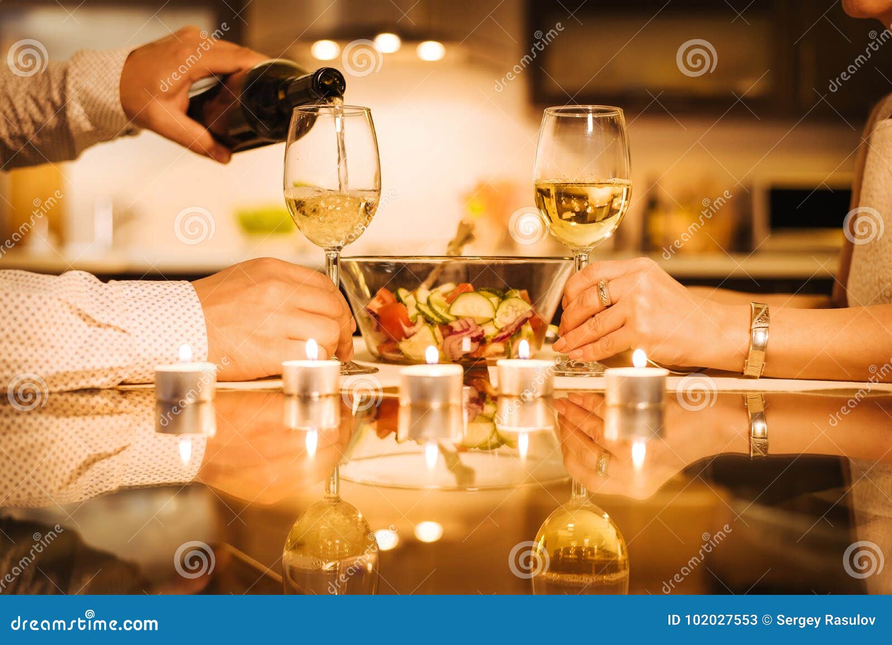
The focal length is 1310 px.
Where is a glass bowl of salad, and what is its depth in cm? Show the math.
Position in the image: (453, 304)
Edge pixels: (352, 306), (558, 302)
Span in pixels = √((558 − 352)² + (306 − 302)²) = 206 px
Actual span ≈ 15.5 cm
Distance from the camera = focal length × actual span ÷ span in pixels = 1310 × 15.5 ÷ 206 = 98.6 cm
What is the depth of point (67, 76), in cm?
127.6
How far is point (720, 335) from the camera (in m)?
0.940
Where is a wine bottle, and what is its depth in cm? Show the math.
Position in the image: (261, 102)
Edge pixels: (194, 120), (343, 78)
Span in pixels = √((343 − 194)² + (120 − 78)²) = 155 px
Actual span ≈ 13.6 cm
Distance from the camera = focal length × actual span ÷ span in pixels = 1310 × 13.6 ÷ 155 = 114.9 cm
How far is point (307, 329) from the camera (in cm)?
92.2
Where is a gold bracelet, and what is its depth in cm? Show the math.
Position in the image: (757, 340)
Edge pixels: (753, 377), (761, 303)
Span in pixels = √((761 − 753)² + (377 − 303)²) = 74 px
Actual span ≈ 5.4 cm
Distance from the camera = focal length × actual span ÷ span in pixels = 1310 × 5.4 ÷ 74 = 95.6 cm
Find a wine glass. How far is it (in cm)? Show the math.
Position in the image: (582, 185)
Edge pixels: (576, 375), (584, 105)
Span in pixels = √((584 − 576)² + (375 − 105)²) = 270 px
Actual span ≈ 20.1 cm
Distance from the camera = focal length × actual span ÷ span in pixels = 1310 × 20.1 ÷ 270 = 97.5 cm
